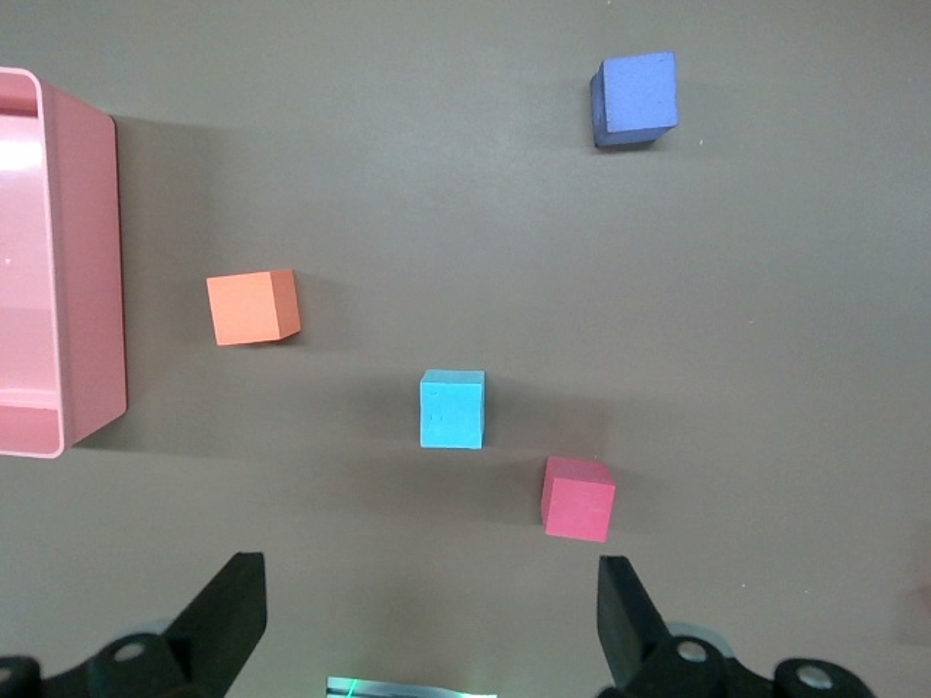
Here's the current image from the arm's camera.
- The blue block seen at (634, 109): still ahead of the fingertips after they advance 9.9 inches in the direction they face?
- Yes
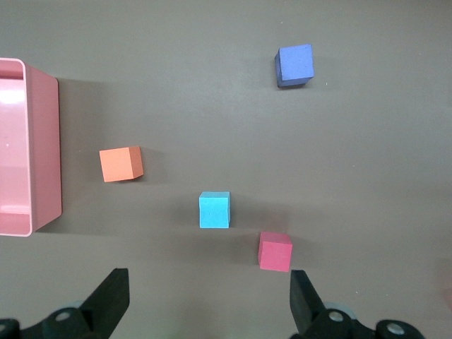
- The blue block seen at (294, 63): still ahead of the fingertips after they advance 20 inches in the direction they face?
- No
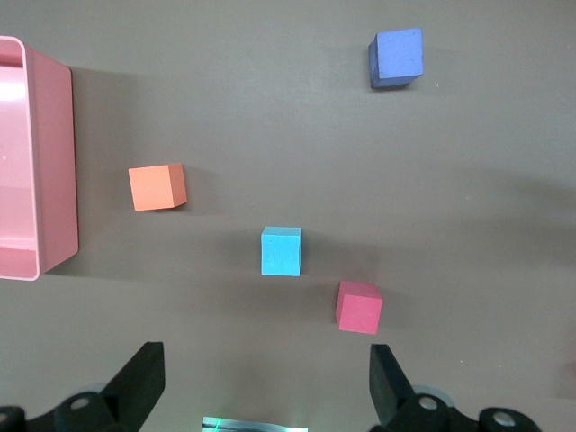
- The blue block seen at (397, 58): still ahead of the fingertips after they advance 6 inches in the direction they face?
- Yes
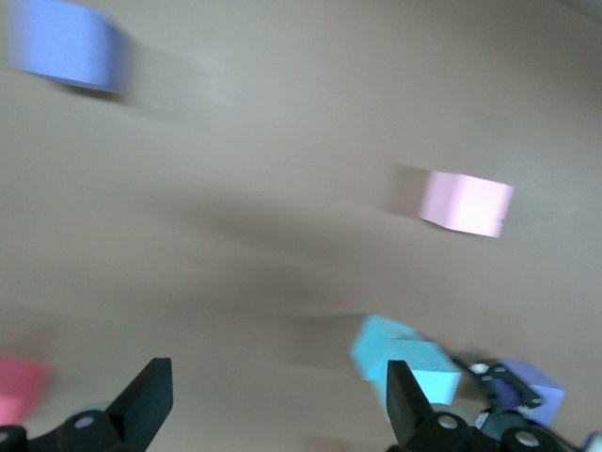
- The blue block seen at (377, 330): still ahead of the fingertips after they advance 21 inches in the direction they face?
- No
